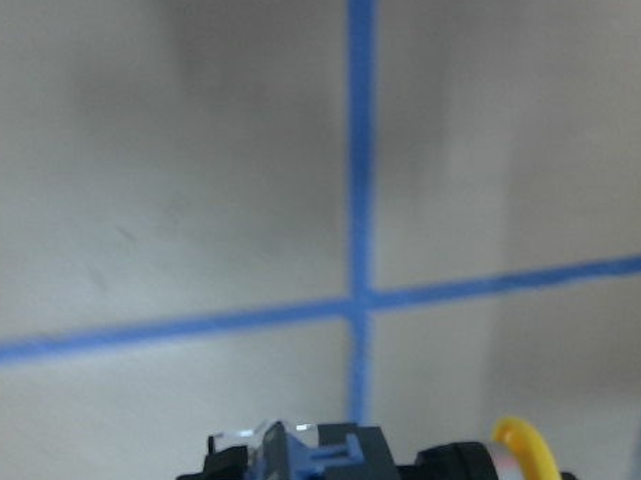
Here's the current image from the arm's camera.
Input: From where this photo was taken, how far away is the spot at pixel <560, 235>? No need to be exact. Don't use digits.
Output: eleven inches
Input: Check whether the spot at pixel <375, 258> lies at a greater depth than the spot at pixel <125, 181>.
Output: yes
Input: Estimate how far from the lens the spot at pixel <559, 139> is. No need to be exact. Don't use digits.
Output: ten inches
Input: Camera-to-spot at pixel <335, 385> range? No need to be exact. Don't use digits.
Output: twelve inches
